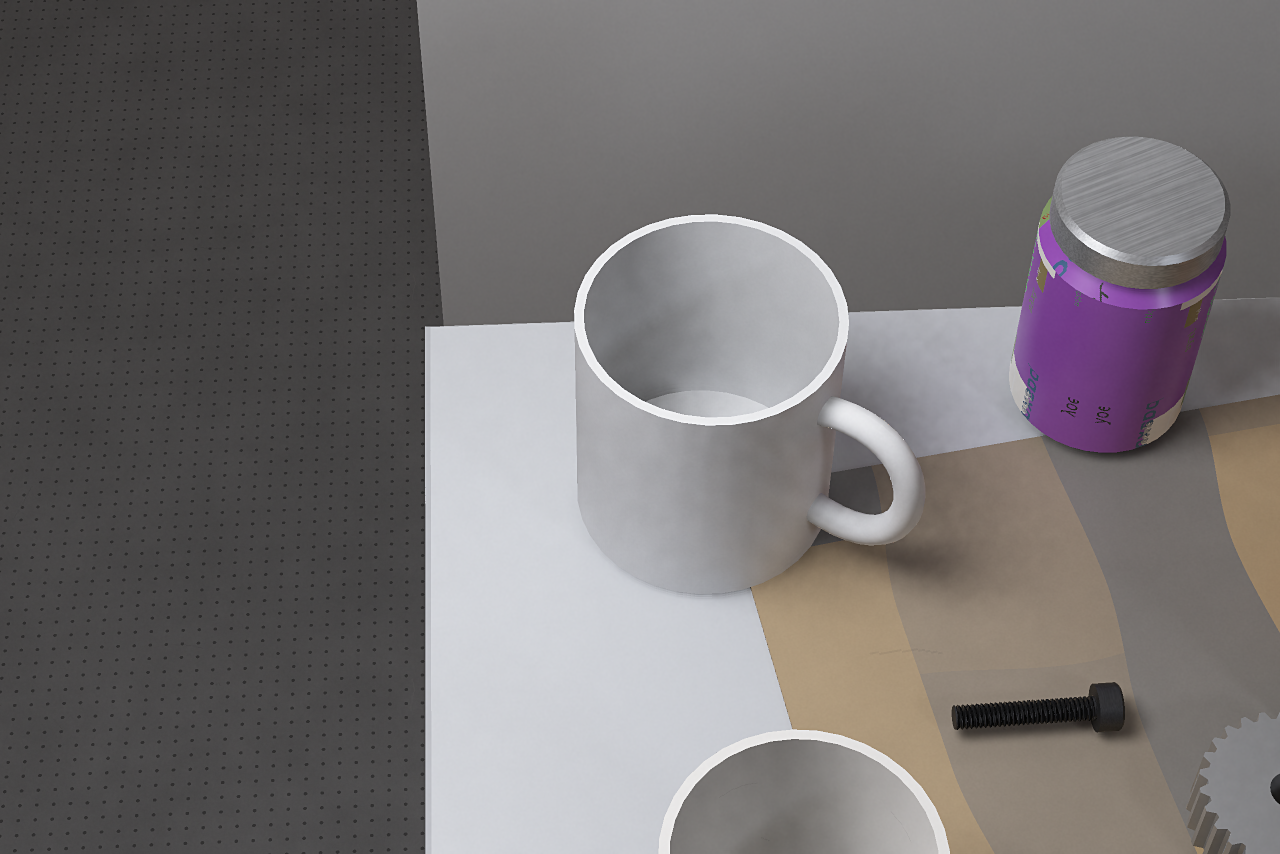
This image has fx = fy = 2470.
The z-distance from the camera to the bolt at [1091, 707] is 30 inches.
The vector from the surface at [774, 551] to the surface at [639, 438] has a length of 3 inches.
By my estimate, the mug at [720, 355] is 33 inches from the camera.
Relative to the camera, the jar at [1119, 293] sits at a depth of 31 inches.
The distance from the camera to the surface at [501, 171] is 48 inches.
Given the surface at [1058, 123] and the surface at [599, 349], the farther one from the lens is the surface at [1058, 123].
The distance separating the bolt at [1091, 707] and the mug at [720, 355] is roughly 7 inches.
Measured from the camera, the surface at [639, 438] is 30 inches away.
